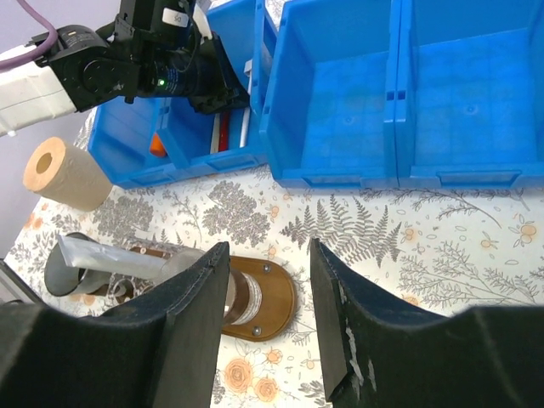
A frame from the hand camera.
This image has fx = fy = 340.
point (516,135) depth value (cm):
38
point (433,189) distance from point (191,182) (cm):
37
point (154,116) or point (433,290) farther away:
point (154,116)
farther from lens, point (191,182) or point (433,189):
point (191,182)
